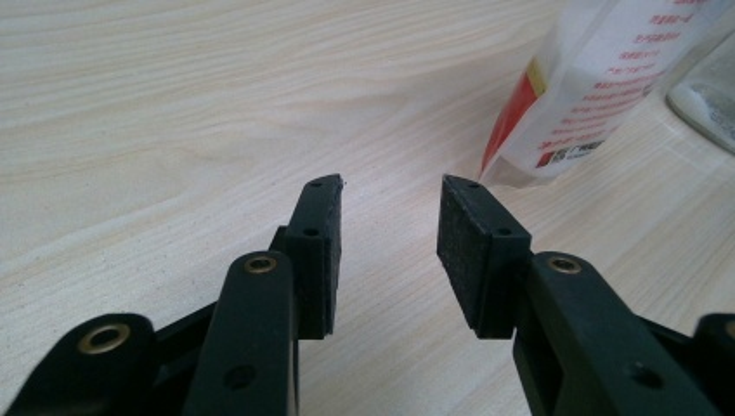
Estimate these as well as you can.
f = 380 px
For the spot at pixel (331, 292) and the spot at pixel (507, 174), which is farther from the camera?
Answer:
the spot at pixel (507, 174)
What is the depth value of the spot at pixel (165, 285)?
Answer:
approx. 5.2 in
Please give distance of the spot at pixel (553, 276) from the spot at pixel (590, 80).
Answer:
approx. 3.6 in
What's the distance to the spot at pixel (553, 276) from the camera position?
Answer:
approx. 2.8 in
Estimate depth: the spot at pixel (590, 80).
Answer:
approx. 5.0 in
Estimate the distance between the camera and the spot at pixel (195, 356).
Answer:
approx. 2.5 in
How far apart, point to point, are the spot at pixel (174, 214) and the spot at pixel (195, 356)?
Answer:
approx. 3.9 in
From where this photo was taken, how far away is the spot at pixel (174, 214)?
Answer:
approx. 5.8 in
